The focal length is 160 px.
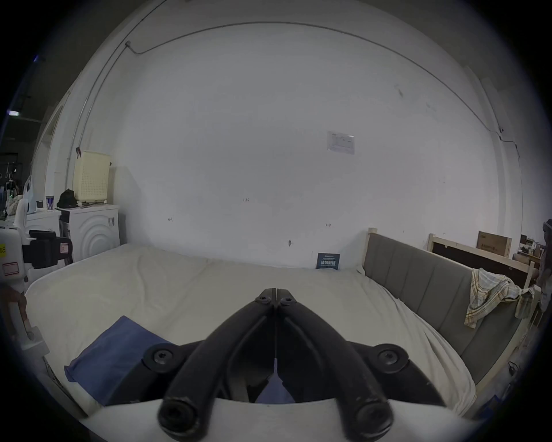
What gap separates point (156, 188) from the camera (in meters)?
1.146

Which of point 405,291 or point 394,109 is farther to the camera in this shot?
point 394,109

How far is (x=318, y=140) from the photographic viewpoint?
1.101 metres

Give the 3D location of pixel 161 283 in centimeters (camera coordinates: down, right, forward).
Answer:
(31.4, -57.9, 65.8)

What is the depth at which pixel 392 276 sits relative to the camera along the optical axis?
72.0 centimetres

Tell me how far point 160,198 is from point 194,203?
35.1 centimetres

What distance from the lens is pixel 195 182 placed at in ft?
3.738

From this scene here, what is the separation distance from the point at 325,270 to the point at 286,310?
115.0cm

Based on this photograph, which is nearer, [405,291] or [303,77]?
[405,291]

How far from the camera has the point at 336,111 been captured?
1069 mm

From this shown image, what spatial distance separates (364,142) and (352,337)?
131.2 cm

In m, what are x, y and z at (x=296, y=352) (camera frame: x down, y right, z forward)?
(0.067, 0.011, 0.065)

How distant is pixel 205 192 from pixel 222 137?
0.448 metres

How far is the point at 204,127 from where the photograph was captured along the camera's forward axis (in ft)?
3.580

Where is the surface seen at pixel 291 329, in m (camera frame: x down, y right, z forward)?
(0.056, 0.008, 0.073)

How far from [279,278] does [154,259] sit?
87.0 centimetres

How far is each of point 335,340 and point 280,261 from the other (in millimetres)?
1159

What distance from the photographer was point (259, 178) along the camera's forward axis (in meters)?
1.133

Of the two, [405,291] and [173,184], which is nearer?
[405,291]

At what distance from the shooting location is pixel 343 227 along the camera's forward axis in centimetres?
116.1

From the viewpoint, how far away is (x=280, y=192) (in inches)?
44.94
